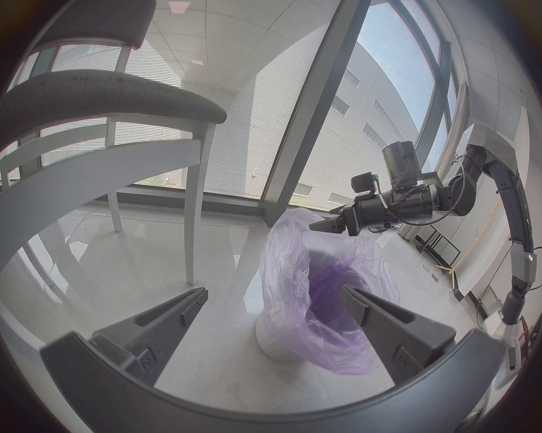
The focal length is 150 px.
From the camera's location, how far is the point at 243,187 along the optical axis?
0.771 meters

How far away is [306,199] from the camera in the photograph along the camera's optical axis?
3.194ft

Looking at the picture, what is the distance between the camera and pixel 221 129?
56.8 cm

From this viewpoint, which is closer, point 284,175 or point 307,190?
point 284,175

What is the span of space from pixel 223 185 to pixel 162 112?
2.156 feet

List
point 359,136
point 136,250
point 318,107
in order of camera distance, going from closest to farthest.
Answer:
point 136,250, point 318,107, point 359,136

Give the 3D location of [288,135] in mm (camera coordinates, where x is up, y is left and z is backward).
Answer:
(398, -86, -648)

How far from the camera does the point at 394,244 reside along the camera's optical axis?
4.315ft

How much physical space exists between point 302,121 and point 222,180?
1.551 feet

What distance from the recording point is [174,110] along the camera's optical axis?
0.101m

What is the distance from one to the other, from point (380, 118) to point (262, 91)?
2.838 ft

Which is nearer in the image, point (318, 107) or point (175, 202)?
point (318, 107)

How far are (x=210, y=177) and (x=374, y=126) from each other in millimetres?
1111

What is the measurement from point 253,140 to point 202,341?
769 millimetres

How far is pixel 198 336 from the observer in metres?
0.269

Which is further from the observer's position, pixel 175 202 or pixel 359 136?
pixel 359 136

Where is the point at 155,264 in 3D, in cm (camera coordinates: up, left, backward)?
(-14.7, 35.9, -37.1)

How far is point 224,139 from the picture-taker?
59.7 cm

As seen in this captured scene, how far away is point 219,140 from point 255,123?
184 millimetres

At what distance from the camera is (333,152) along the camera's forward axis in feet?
2.688

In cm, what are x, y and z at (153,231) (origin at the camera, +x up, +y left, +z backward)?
(-5.5, 44.6, -46.4)

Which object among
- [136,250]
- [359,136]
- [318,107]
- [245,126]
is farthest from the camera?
[359,136]

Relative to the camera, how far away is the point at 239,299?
396 millimetres
